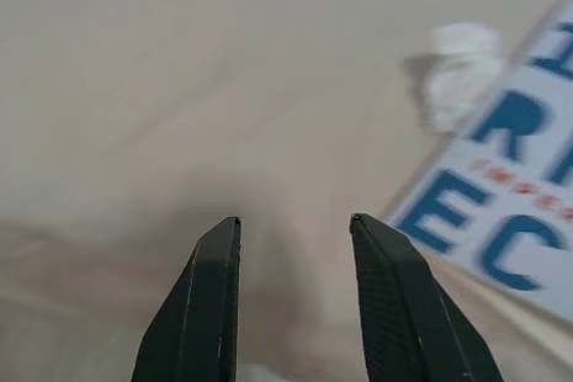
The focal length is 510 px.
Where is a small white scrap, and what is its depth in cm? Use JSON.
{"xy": [459, 81], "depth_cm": 25.7}
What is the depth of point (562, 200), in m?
0.216
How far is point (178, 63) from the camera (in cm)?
29.1
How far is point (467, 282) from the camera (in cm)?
21.0
